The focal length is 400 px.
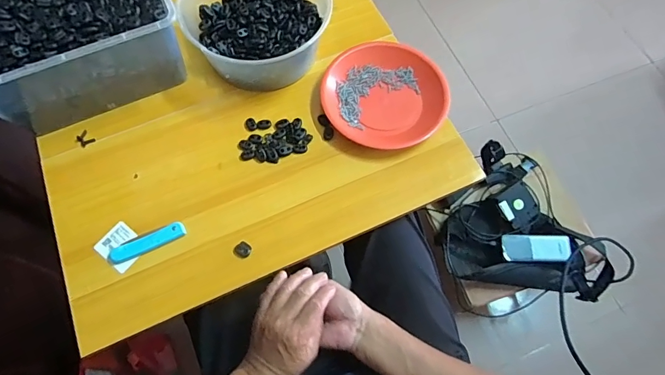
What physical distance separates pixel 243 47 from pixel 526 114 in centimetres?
138.2

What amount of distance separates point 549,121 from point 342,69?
4.094ft

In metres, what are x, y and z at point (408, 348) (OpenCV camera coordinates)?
(0.093, 0.198, 0.493)

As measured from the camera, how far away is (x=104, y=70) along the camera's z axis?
0.564 metres

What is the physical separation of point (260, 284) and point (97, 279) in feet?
0.718

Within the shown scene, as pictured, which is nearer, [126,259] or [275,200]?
[126,259]

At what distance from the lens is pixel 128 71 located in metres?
0.580

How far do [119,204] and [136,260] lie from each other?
3.55 inches

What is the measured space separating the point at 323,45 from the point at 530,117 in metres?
1.205

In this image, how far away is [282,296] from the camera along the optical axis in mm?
507

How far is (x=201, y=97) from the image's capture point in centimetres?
65.5

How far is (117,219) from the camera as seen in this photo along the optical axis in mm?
568

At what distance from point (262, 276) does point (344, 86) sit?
32.7 centimetres

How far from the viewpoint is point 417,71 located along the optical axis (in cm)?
66.1

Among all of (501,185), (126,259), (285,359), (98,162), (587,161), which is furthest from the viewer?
(587,161)

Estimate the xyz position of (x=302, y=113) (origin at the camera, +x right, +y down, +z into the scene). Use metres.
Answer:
(-0.048, -0.118, 0.644)

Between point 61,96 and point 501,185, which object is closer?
point 61,96

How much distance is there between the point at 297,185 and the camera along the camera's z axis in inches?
24.26

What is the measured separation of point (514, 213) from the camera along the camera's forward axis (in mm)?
831

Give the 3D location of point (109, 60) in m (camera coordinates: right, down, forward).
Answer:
(-0.312, -0.178, 0.559)

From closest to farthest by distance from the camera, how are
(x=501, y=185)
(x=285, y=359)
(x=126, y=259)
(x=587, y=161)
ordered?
1. (x=285, y=359)
2. (x=126, y=259)
3. (x=501, y=185)
4. (x=587, y=161)

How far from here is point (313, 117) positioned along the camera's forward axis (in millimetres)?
638

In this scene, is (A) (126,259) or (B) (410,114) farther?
(B) (410,114)
